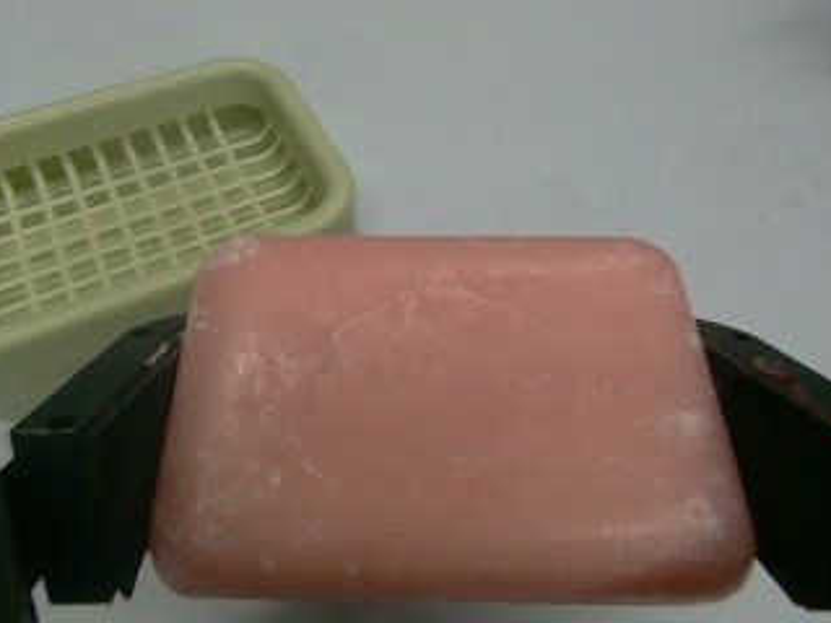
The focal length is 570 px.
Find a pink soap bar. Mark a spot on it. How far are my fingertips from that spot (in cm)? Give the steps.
Where the fingertips would meet: at (422, 349), depth ≈ 11.4 cm
Pink soap bar: at (447, 439), depth ≈ 7.0 cm
Ahead = object depth - fingertip depth = 7.0 - 11.4 = -4.4 cm
Right of the fingertips ≈ 0.0 cm
Down from the fingertips ≈ 0.8 cm
Distance = √(ahead² + right² + down²) = √((-4.4)² + 0.0² + 0.8²) = 4.5 cm
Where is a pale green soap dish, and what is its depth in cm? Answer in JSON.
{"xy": [58, 208], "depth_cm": 17.4}
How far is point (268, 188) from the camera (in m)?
0.182
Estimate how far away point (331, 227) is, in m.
0.156
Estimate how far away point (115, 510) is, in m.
0.067
